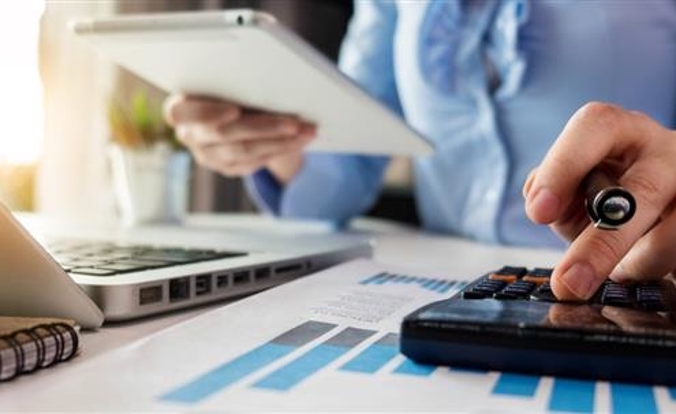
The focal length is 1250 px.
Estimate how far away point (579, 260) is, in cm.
56.3
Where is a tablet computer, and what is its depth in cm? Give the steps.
Position in the image: (251, 73)
Edges: (74, 21), (432, 149)
Span in the image = √((432 - 74)² + (149 - 21)²) = 380 px
Actual span ≈ 26.3 cm
Distance = focal length · actual span / span in the image = 1250 · 26.3 / 380 = 86.5 cm
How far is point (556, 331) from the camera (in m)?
0.49
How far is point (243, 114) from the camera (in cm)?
99.6
